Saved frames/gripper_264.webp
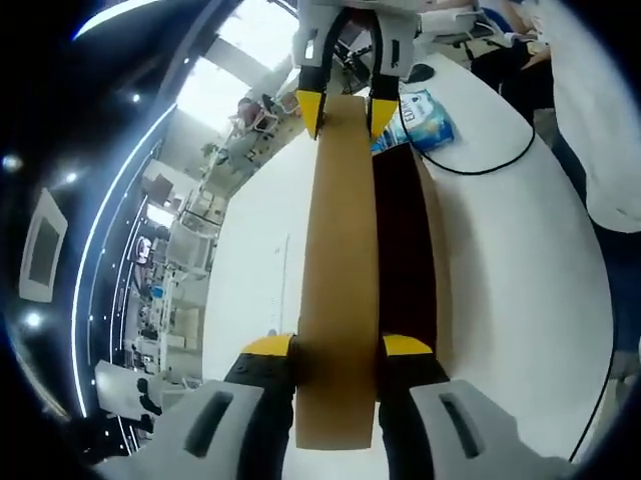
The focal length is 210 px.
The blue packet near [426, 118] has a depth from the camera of 10.8 inches.
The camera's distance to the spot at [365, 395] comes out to 3.4 inches.
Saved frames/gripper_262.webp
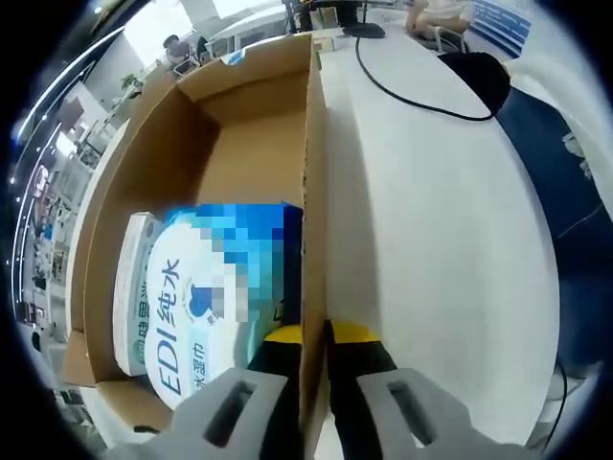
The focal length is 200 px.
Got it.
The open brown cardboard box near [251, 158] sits 7.1 inches from the camera.
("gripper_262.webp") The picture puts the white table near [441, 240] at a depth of 5.0 inches.
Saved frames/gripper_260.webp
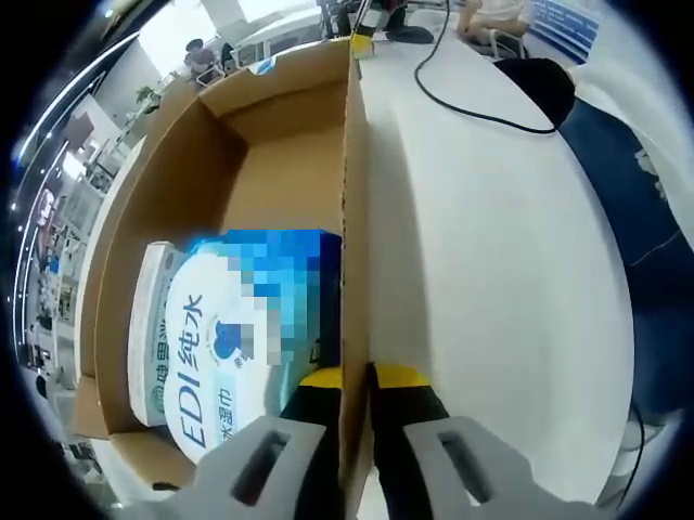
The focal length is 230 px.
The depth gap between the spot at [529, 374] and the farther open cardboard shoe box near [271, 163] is 3.5 inches.
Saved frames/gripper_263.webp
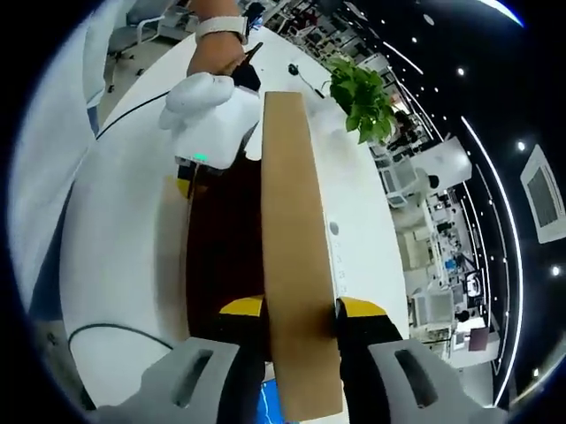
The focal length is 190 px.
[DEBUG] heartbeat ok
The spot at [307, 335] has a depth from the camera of 3.5 inches.
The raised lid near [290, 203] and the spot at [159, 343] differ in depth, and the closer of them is the raised lid near [290, 203].
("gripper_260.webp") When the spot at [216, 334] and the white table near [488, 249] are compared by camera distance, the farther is the white table near [488, 249].
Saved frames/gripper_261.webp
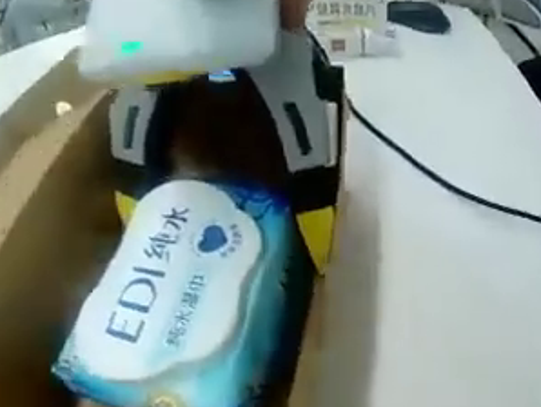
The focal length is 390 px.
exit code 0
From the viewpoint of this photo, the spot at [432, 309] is 8.2 inches away.
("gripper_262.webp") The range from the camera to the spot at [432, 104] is 6.9 inches.
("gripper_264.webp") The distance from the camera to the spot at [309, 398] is 3.4 inches.
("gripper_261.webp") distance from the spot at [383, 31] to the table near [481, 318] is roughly 13.8 inches
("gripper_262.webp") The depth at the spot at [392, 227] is 5.4 inches.
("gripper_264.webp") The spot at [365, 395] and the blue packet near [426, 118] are 14.3 inches apart.
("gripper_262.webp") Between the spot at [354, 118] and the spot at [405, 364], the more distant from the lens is the spot at [354, 118].
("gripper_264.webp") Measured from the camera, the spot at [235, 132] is 116.8 inches away.
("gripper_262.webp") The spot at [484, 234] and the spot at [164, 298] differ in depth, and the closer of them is the spot at [164, 298].
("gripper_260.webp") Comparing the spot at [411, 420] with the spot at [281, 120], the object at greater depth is the spot at [281, 120].
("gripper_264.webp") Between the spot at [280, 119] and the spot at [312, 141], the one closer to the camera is the spot at [312, 141].
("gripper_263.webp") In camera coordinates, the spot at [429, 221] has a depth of 106.2 inches.
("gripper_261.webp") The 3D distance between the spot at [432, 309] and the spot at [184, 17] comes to 7.8 inches.
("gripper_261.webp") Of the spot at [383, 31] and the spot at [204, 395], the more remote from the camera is the spot at [383, 31].
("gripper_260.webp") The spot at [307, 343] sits 3.3 inches from the camera.
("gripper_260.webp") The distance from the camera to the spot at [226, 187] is 7.4 inches.
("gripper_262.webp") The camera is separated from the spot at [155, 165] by 5.1 inches.
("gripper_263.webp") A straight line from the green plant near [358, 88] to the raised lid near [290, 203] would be 24.3 inches long.
